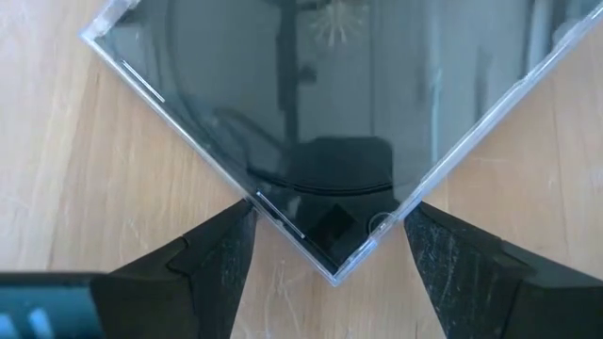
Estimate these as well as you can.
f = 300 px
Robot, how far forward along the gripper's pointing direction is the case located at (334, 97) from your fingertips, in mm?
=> The case located at (334, 97): 20 millimetres.
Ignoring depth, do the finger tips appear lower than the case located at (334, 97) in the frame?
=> Yes.
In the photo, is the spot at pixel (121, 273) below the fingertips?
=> Yes.
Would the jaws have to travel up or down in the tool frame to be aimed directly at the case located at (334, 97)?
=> Move the gripper up.
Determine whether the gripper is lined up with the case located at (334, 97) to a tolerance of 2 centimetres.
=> no
